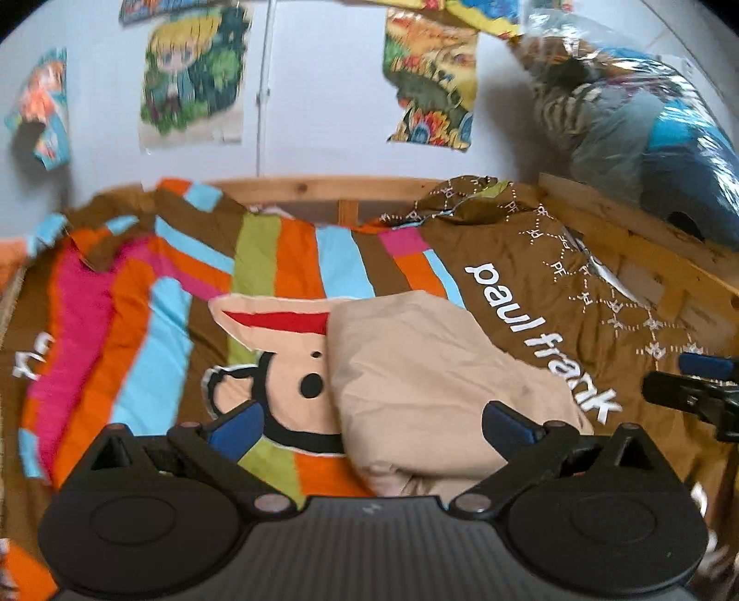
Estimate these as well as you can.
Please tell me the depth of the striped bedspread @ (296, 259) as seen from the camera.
Maybe 634 millimetres.
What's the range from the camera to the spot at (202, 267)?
It's 495 millimetres away.
